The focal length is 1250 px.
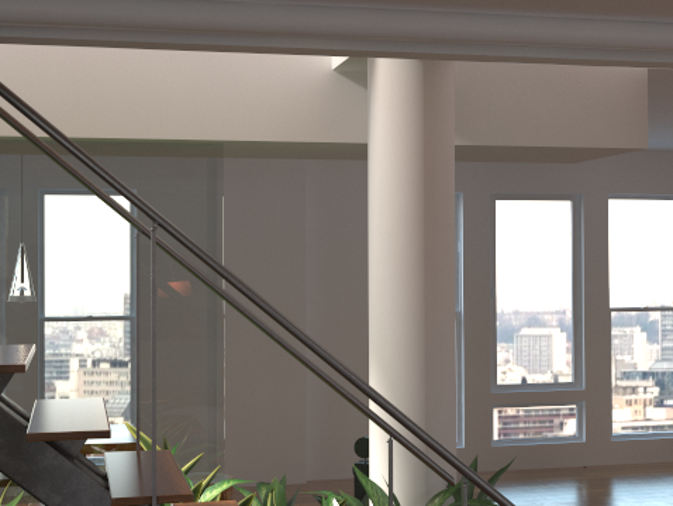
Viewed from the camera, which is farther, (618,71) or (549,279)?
(549,279)

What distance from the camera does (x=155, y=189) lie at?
5322 mm

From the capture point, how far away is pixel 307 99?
5307 mm

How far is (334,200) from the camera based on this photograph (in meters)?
10.2

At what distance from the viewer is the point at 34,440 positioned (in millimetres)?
3054

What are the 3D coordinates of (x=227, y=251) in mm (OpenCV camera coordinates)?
(-852, -12, 9869)

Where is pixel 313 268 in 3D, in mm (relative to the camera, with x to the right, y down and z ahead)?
(-184, 124, 10131)

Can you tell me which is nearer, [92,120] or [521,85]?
[92,120]

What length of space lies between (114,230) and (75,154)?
225 cm

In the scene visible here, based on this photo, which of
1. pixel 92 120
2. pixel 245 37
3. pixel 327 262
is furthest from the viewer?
pixel 327 262

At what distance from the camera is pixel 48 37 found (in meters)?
2.88

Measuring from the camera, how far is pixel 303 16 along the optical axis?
2.84 meters

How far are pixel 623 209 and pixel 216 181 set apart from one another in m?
6.23

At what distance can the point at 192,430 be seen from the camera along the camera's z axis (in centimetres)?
535

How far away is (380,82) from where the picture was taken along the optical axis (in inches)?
181

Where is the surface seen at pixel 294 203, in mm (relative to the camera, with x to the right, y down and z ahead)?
(-327, -394, 9979)

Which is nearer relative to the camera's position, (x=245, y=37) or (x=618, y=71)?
(x=245, y=37)

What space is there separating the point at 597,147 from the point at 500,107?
492 millimetres

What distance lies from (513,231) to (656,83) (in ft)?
13.2

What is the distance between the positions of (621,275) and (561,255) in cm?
61

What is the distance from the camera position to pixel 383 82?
459 cm

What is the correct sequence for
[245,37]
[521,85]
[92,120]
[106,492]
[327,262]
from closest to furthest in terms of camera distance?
1. [245,37]
2. [106,492]
3. [92,120]
4. [521,85]
5. [327,262]

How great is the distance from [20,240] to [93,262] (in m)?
0.31
